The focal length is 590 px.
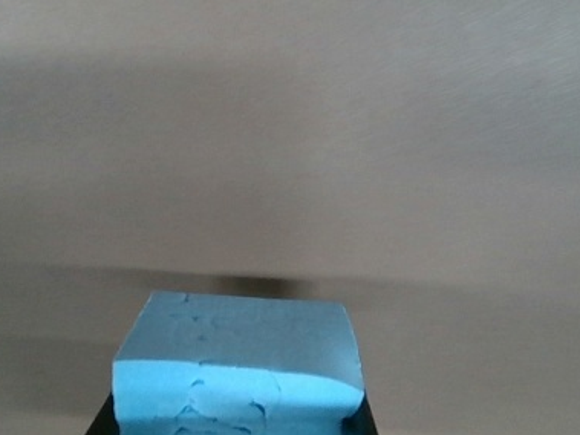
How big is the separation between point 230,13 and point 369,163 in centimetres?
7.0

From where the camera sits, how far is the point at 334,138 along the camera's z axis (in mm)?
208

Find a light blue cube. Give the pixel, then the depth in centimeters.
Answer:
(228, 417), 13.5 centimeters

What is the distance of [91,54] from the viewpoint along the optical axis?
0.658 ft

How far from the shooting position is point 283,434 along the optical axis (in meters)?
0.135

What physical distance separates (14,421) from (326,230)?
0.145 m

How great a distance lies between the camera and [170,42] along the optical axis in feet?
0.656

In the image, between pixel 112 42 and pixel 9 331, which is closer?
pixel 112 42

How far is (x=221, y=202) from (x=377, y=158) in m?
0.058

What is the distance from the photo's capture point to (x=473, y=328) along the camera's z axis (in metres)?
0.224

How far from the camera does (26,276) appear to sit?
0.718 ft

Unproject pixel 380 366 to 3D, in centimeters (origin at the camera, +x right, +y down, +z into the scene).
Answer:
(3.4, 5.7, 22.8)

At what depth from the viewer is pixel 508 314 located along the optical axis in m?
0.223

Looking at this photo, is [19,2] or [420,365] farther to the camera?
[420,365]

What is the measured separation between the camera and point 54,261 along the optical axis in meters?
0.217

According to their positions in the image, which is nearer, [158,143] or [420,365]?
[158,143]

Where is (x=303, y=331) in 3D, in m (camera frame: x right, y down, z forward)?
(0.004, 0.030, 0.160)

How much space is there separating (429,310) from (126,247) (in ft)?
0.375
